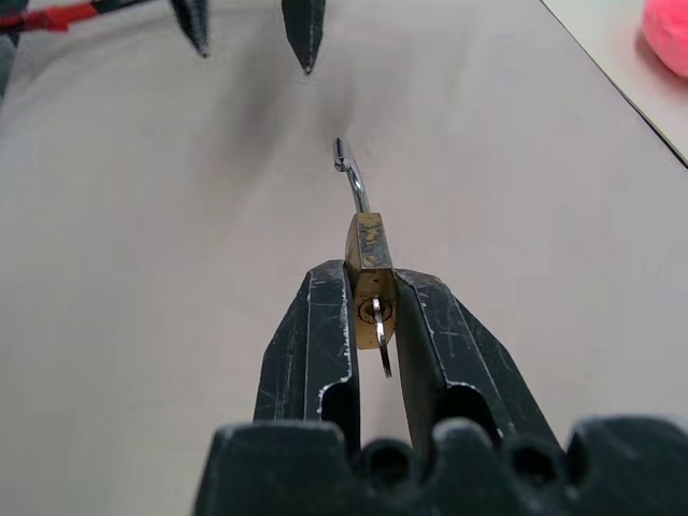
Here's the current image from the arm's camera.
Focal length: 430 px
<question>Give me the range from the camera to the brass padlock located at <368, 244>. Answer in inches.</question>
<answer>Estimated at 3.9 in.</answer>
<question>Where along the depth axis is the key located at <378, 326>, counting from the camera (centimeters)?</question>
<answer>The key located at <378, 326> sits about 9.5 cm away.</answer>
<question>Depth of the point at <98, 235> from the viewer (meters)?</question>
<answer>Around 0.208 m.</answer>
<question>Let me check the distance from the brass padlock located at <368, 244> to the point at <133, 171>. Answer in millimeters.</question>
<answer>Roughly 183 mm.</answer>
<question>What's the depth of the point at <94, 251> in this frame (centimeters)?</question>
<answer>Looks like 20.4 cm.</answer>
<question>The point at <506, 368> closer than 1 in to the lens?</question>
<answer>no</answer>
